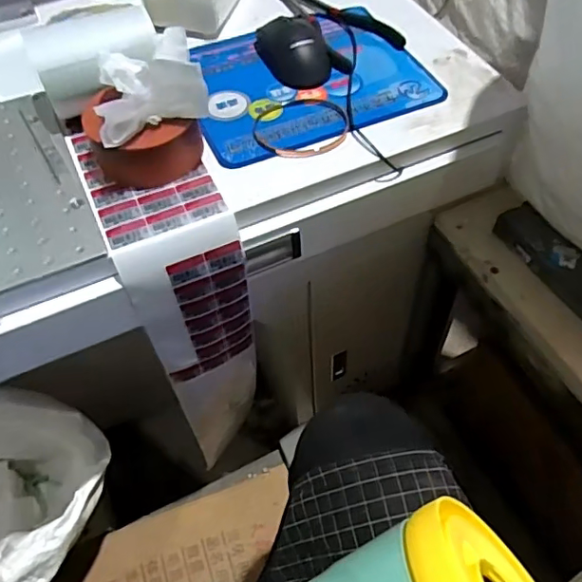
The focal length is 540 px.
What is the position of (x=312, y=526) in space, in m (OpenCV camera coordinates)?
(0.018, 0.189, 0.423)

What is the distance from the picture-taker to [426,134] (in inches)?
21.27

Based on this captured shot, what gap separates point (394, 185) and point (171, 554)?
0.65 meters

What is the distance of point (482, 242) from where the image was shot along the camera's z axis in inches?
23.69

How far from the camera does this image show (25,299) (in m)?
0.44

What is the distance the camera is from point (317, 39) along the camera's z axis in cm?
59.5

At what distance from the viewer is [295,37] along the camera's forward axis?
0.59 m

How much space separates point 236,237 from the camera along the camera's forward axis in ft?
1.63

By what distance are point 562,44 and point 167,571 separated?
2.735 feet

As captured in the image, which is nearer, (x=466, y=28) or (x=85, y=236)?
(x=85, y=236)

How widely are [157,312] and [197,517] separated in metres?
0.47

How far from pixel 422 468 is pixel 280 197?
27.0 centimetres

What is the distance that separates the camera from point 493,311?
0.60 m

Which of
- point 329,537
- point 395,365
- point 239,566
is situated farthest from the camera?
point 395,365

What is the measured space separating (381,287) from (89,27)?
439 millimetres

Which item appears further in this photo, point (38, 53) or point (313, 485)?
point (38, 53)

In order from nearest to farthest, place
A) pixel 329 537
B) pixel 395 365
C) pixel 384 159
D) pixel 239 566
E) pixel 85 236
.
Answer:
1. pixel 329 537
2. pixel 85 236
3. pixel 384 159
4. pixel 239 566
5. pixel 395 365

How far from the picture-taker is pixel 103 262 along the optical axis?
1.521 feet

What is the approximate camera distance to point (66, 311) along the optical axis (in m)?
0.48

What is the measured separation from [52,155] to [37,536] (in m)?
0.44

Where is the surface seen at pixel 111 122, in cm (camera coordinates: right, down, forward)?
(-14.7, -13.9, 46.7)

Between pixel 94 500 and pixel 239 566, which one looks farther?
pixel 239 566

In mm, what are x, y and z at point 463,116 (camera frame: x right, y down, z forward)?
(177, -178, 551)
